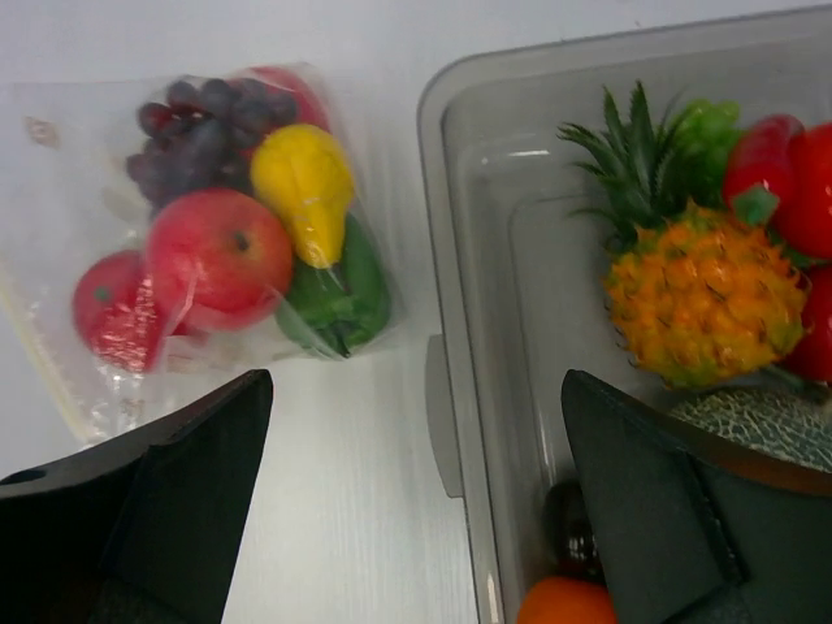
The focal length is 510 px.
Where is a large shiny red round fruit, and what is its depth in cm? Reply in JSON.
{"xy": [810, 360], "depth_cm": 31.0}
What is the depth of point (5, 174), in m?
0.41
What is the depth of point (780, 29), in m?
0.31
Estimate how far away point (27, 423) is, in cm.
38.4
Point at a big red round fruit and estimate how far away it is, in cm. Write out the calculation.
Pixel: (217, 254)
Endpoints: (146, 259), (291, 259)
Size in the image = 291 - 146 = 145 px
Physical size ≈ 7.4 cm
Depth = focal length * physical size / size in the image = 510 * 7.4 / 145 = 26.0 cm
